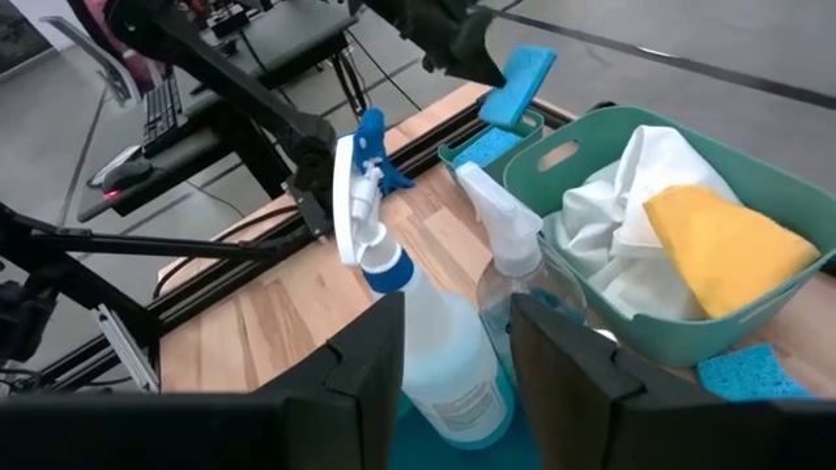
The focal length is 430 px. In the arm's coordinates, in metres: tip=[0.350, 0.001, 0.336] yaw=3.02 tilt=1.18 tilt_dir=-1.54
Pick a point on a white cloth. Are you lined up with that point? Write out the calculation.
White cloth: pixel (598, 230)
Spot straight below the gripper: below the image
Error right in the image ≈ 0.097 m
Error up in the image ≈ 0.264 m
Image right, in the arm's axes = (cos(yaw), sin(yaw)) = (cos(3.02), sin(3.02)) = (-0.993, 0.121)
Image up, in the arm's axes = (-sin(yaw), cos(yaw)) = (-0.121, -0.993)
Move = error right * image right + error up * image up = 0.097 * (-0.993, 0.121) + 0.264 * (-0.121, -0.993) = (-0.128, -0.250) m
Target = tip + move = (0.350, 0.001) + (-0.128, -0.250) = (0.222, -0.249) m
Distance to move = sqrt((-0.128)^2 + (-0.250)^2) = 0.281 m
Lined up (within 0.02 m)? 0.281 >= 0.02, so no
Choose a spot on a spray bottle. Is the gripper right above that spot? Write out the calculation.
Spray bottle: pixel (457, 387)
Spot straight below the gripper: below the image
Error right in the image ≈ -0.055 m
Error up in the image ≈ 0.085 m
Image right, in the arm's axes = (cos(yaw), sin(yaw)) = (cos(3.02), sin(3.02)) = (-0.993, 0.121)
Image up, in the arm's axes = (-sin(yaw), cos(yaw)) = (-0.121, -0.993)
Move = error right * image right + error up * image up = -0.055 * (-0.993, 0.121) + 0.085 * (-0.121, -0.993) = (0.044, -0.091) m
Target = tip + move = (0.350, 0.001) + (0.044, -0.091) = (0.394, -0.090) m
Distance to move = sqrt(0.044^2 + (-0.091)^2) = 0.101 m
Lined up (within 0.02 m)? 0.101 >= 0.02, so no
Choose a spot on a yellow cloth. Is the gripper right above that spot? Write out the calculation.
Yellow cloth: pixel (736, 253)
Spot straight below the gripper: below the image
Error right in the image ≈ 0.192 m
Error up in the image ≈ 0.189 m
Image right, in the arm's axes = (cos(yaw), sin(yaw)) = (cos(3.02), sin(3.02)) = (-0.993, 0.121)
Image up, in the arm's axes = (-sin(yaw), cos(yaw)) = (-0.121, -0.993)
Move = error right * image right + error up * image up = 0.192 * (-0.993, 0.121) + 0.189 * (-0.121, -0.993) = (-0.214, -0.164) m
Target = tip + move = (0.350, 0.001) + (-0.214, -0.164) = (0.136, -0.163) m
Distance to move = sqrt((-0.214)^2 + (-0.164)^2) = 0.270 m
Lined up (within 0.02 m)? 0.270 >= 0.02, so no
